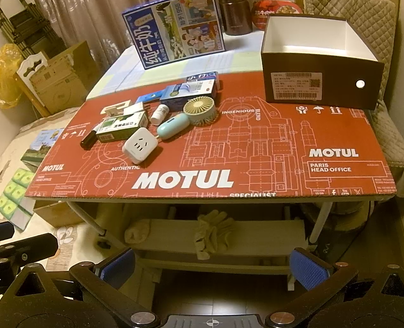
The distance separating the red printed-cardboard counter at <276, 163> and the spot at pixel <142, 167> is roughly 24.0 cm.
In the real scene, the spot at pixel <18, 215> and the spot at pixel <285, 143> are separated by 103.0 cm, point to point.
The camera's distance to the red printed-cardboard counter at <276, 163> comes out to 37.0 cm.
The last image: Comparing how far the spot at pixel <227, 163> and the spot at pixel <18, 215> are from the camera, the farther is the spot at pixel <18, 215>.
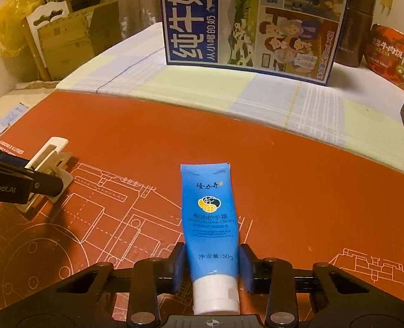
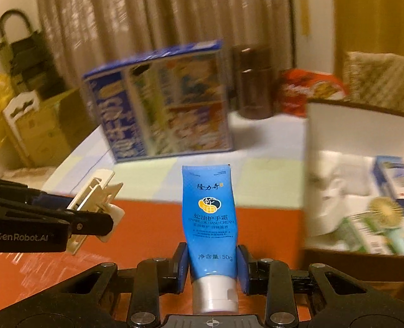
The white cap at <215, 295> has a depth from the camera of 10.5 cm.
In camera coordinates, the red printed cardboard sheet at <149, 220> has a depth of 37.8 cm.
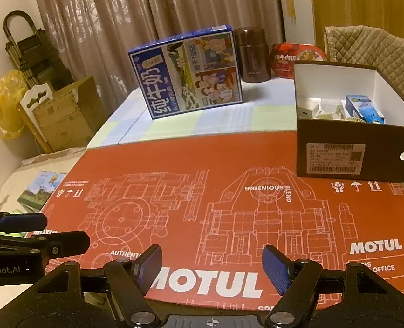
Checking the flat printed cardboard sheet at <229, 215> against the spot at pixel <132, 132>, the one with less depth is the flat printed cardboard sheet at <229, 215>.
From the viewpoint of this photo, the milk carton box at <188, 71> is 60.9 cm away.
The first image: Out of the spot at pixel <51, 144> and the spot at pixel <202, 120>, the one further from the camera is the spot at pixel <51, 144>.
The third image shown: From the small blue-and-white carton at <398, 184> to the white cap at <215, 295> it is 36.0 cm.
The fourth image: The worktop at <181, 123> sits 65.2 cm from the camera.
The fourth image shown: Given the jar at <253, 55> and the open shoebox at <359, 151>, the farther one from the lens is the jar.
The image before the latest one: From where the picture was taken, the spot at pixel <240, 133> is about 56.2 cm away.
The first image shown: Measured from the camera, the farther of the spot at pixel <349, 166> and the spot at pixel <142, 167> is the spot at pixel <142, 167>.
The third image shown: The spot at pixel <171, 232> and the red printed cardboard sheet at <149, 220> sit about 5.1 cm from each other.
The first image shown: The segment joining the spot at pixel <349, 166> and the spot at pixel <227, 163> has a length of 20.4 cm.
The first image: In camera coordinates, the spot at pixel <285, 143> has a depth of 39.4 cm.
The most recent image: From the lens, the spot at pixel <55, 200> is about 51.3 cm away.
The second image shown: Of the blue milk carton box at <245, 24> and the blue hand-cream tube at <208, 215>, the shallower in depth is the blue hand-cream tube.
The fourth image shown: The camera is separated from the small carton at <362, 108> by 46.2 cm.
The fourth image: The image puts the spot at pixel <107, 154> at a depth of 62.0 cm.
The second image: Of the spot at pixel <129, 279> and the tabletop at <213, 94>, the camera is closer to the spot at pixel <129, 279>.
